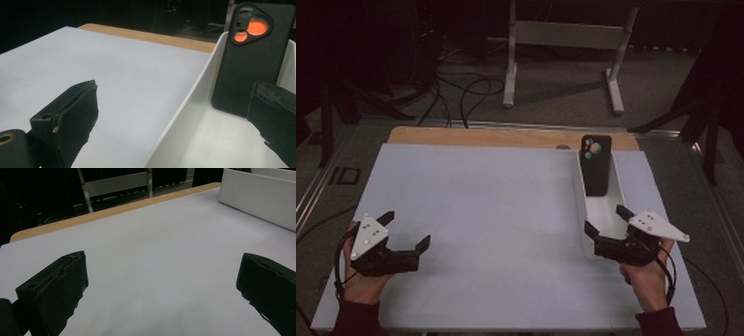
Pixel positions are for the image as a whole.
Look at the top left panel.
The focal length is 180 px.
| the phone case at (251, 56) depth beyond the spot at (179, 132) (cm) | 6.8 |
| distance camera to the spot at (21, 37) (cm) | 105.7 |
| farther from viewpoint the spot at (44, 43) vs the spot at (75, 66) | spot at (44, 43) |
